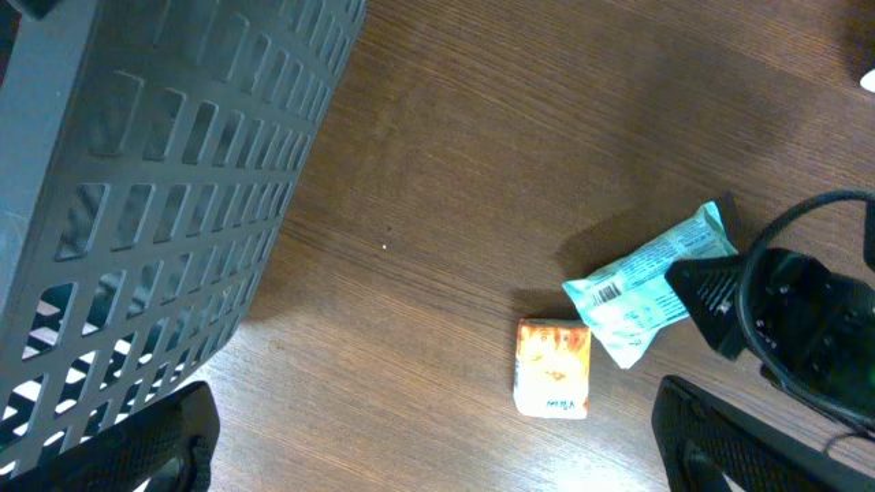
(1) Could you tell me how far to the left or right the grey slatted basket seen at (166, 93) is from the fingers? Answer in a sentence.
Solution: Taken left-right from the claw, the grey slatted basket seen at (166, 93) is located 9.3 cm left.
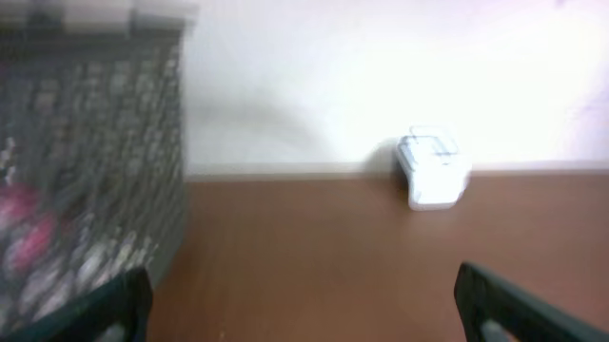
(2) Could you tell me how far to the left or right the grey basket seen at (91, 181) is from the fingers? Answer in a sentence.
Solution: Taken left-right from the claw, the grey basket seen at (91, 181) is located 14.5 cm left.
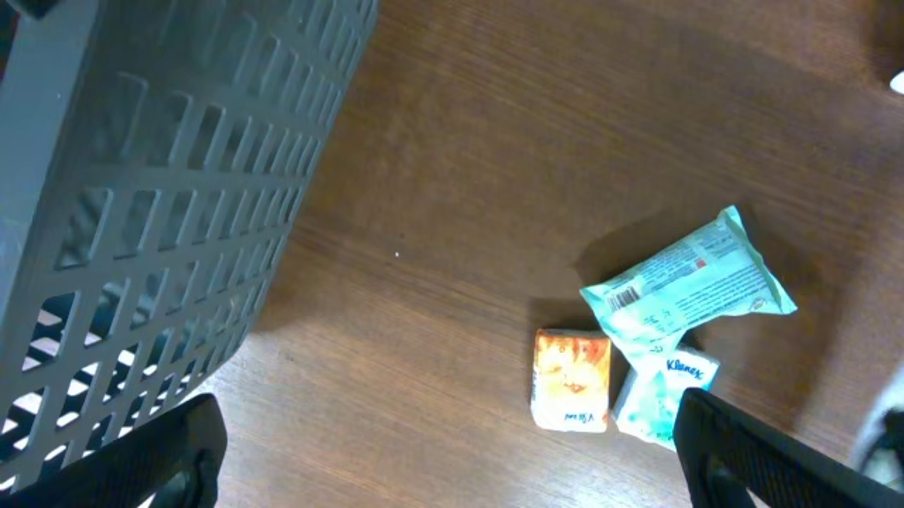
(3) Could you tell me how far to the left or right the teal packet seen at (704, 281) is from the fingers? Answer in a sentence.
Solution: Taken left-right from the claw, the teal packet seen at (704, 281) is located 17.5 cm right.
